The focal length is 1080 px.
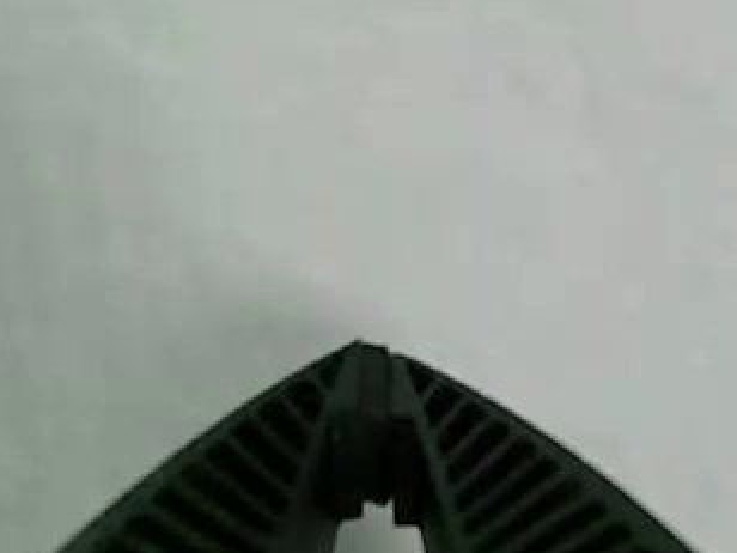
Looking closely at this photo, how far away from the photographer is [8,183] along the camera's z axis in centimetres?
17.6

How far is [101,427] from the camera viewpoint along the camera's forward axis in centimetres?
16.7

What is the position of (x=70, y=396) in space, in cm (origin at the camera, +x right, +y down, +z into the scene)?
(-4.5, 1.8, 17.0)

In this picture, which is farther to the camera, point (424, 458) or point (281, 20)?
point (281, 20)

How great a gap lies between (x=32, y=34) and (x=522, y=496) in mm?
116

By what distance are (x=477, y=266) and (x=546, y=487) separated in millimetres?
52

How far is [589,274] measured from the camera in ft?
0.47

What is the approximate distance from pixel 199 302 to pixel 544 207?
0.176ft

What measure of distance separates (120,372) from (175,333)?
0.01 m

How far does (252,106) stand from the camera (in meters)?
0.16

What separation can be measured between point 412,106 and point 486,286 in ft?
0.09

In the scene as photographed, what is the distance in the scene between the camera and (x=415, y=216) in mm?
153

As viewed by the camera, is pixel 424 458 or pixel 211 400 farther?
pixel 211 400

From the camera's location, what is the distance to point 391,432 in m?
0.12

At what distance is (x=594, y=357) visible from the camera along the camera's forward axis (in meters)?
0.14

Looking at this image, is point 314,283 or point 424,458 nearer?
point 424,458

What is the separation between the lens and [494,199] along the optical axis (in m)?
0.15

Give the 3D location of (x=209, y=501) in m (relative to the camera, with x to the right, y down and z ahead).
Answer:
(-0.015, 0.021, 0.106)

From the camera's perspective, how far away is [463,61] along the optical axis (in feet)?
0.50

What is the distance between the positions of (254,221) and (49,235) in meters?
0.04

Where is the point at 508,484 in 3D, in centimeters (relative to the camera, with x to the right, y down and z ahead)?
(1.3, 2.0, 10.4)
